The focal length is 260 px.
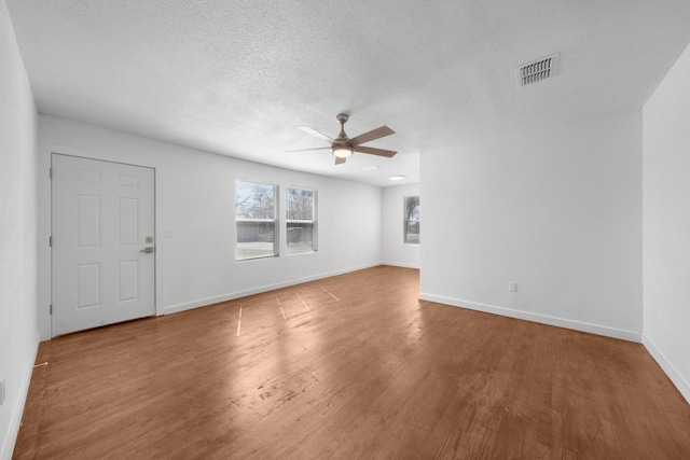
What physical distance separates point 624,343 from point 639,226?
1.26m

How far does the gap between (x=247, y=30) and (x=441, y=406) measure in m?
2.84

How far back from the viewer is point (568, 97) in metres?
2.54

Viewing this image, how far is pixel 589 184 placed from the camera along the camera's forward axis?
120 inches

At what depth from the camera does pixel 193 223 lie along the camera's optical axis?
4.14 m

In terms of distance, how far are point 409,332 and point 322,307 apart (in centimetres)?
148

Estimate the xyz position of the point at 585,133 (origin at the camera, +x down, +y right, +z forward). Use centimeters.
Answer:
(-114, 283, 307)

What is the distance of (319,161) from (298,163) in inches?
17.8

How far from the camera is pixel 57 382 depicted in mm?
2139

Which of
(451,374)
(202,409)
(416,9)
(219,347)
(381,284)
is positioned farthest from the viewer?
(381,284)

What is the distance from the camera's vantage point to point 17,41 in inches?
69.2

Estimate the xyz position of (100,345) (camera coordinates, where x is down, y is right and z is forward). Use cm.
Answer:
(125, -264, 282)

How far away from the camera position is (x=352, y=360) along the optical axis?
97.1 inches

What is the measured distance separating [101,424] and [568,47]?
403cm

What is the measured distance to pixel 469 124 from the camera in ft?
10.5

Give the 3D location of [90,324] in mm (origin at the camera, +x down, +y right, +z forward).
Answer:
(1162, -3124, 3203)

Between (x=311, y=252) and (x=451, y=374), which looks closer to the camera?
(x=451, y=374)

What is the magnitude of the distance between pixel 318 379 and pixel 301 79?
2523 mm

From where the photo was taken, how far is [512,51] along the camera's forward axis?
6.14 feet

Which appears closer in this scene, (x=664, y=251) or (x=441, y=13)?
(x=441, y=13)

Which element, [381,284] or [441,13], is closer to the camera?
[441,13]

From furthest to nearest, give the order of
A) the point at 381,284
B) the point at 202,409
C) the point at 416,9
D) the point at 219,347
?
the point at 381,284 → the point at 219,347 → the point at 202,409 → the point at 416,9

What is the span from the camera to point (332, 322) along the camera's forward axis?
11.3ft
